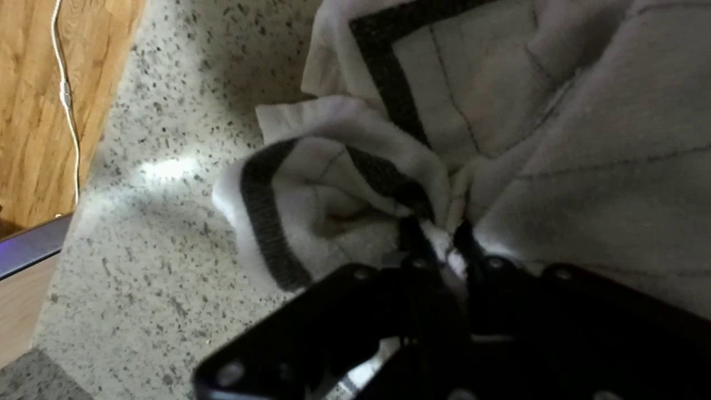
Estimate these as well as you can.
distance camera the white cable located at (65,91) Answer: The white cable located at (65,91) sits about 149.6 cm away.
